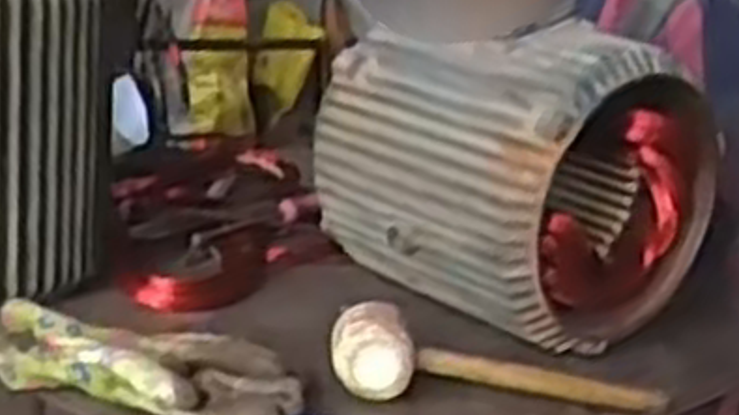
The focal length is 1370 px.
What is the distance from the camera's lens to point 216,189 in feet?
5.10

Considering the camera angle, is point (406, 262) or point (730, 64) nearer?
point (406, 262)

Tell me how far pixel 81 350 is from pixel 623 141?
0.52 meters

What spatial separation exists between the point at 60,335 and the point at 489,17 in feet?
2.73

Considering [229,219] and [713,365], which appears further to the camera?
[229,219]

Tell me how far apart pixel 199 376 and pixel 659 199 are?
0.47 m

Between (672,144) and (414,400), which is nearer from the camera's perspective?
(414,400)

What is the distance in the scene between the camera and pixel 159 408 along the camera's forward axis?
2.982ft

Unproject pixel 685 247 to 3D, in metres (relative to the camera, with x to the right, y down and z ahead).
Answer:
(0.280, 0.035, 1.200)

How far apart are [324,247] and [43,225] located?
12.33 inches

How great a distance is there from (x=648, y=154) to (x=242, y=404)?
47.0cm

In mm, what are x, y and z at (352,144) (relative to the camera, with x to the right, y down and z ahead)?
(-14, -54, 1199)

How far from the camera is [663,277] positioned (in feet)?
3.94

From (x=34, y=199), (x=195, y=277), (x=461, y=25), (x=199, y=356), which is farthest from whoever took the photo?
(x=461, y=25)

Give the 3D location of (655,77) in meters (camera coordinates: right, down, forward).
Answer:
(0.234, -0.106, 1.119)

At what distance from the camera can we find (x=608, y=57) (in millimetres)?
1084

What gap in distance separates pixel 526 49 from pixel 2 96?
0.42 m

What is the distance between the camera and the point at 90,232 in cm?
114.4

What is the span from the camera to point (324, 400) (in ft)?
3.31

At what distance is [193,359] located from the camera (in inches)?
37.75

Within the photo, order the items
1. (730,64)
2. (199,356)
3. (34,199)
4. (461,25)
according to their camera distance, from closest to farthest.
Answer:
(199,356) → (34,199) → (730,64) → (461,25)

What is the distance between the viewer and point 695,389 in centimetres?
114.0

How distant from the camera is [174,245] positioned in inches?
50.36
